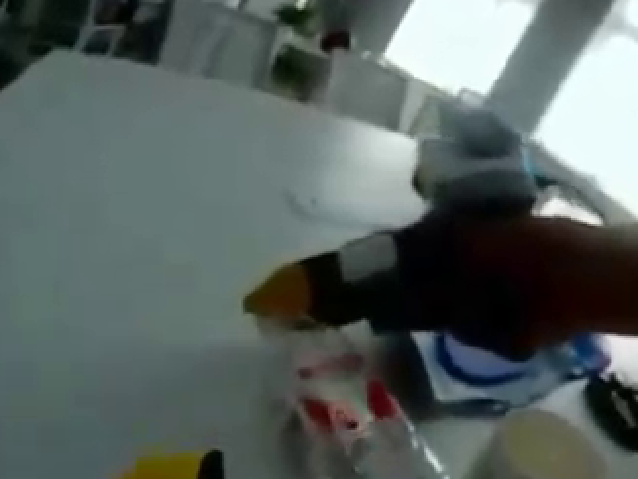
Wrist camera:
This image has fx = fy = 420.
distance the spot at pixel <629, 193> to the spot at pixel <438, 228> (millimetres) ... 2568
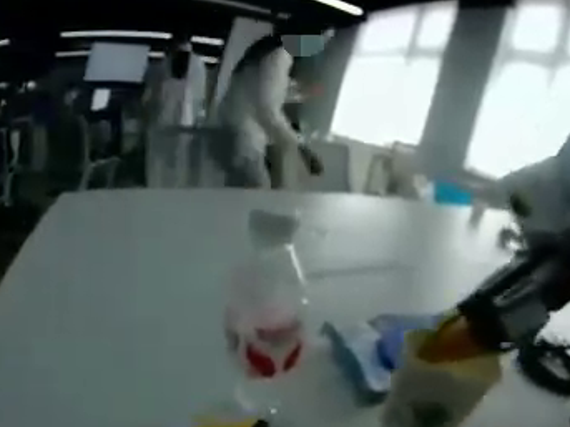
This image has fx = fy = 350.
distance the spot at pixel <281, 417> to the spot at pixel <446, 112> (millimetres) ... 3287
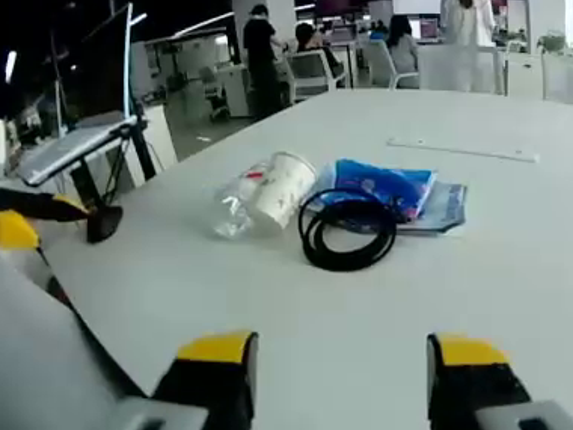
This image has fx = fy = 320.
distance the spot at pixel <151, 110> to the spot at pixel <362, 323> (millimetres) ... 2056
